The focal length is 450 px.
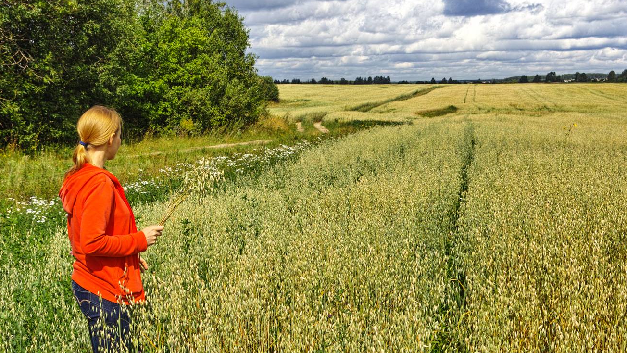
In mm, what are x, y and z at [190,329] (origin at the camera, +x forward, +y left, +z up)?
(3176, 851, -1056)

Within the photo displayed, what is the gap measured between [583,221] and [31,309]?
5.55 metres

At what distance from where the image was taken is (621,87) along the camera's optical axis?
198 ft

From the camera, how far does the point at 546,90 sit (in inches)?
2474

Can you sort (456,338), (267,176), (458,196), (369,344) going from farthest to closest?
(267,176) > (458,196) > (456,338) > (369,344)

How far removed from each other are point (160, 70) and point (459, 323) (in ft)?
83.0

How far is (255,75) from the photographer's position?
35666mm

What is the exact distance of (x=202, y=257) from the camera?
4667mm

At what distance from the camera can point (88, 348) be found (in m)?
3.29

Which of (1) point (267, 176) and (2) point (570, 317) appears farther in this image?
(1) point (267, 176)

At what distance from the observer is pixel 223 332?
9.56 feet

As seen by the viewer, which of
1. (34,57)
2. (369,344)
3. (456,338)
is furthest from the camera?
(34,57)

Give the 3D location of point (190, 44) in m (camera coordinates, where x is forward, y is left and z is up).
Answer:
(25.23, 6.96, 7.55)

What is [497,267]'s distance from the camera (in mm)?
3862

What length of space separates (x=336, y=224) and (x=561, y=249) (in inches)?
95.9

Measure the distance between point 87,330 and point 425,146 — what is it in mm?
11605

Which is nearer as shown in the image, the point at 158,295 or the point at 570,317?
the point at 570,317

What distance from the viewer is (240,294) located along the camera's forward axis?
11.0ft

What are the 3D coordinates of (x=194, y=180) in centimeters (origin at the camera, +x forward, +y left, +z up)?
(364, 95, -3)

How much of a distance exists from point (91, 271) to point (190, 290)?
80 centimetres

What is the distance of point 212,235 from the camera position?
5.30m

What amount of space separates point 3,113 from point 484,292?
16.5 meters

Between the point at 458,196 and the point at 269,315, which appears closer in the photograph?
the point at 269,315
